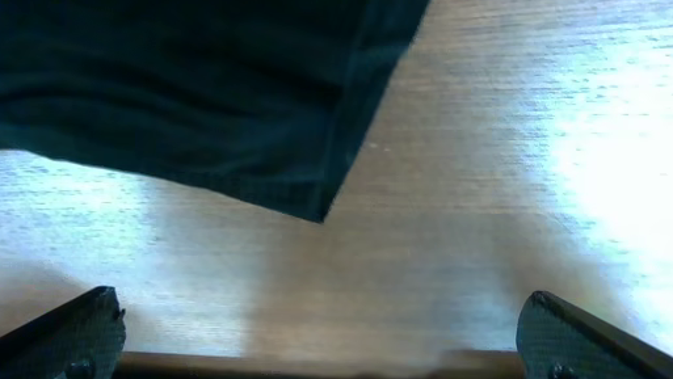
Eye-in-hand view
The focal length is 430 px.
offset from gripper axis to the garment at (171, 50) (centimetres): 6.0 to the left; 3.9 up
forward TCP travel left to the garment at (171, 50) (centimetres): 9.8
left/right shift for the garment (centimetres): 6.0 to the left
